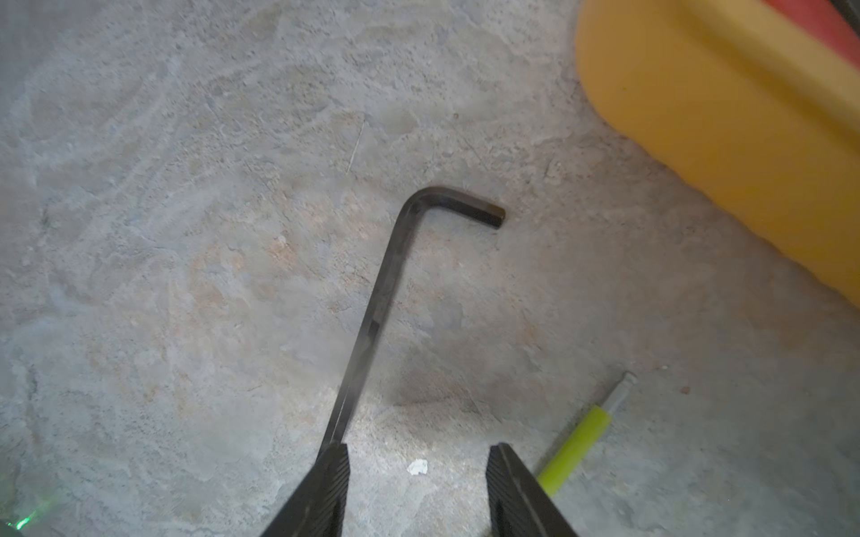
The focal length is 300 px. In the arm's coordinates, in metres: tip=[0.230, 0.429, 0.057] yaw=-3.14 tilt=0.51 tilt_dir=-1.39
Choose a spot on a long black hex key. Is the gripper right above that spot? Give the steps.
Long black hex key: pixel (434, 196)
Where the gripper would land: (430, 403)
Error right in the image ~ 0.002 m
Error up in the image ~ 0.085 m
Image right, in the arm's axes = (cos(yaw), sin(yaw)) = (cos(-3.14), sin(-3.14)) = (-1.000, -0.002)
Image up, in the arm's axes = (-sin(yaw), cos(yaw)) = (0.002, -1.000)
Move = error right * image right + error up * image up = 0.002 * (-1.000, -0.002) + 0.085 * (0.002, -1.000) = (-0.002, -0.085) m
Goal = tip + move = (0.230, 0.429) + (-0.002, -0.085) = (0.228, 0.344) m
Distance to move = sqrt((-0.002)**2 + (-0.085)**2) = 0.085 m
Lined up (within 0.02 m)? 0.085 >= 0.02, so no
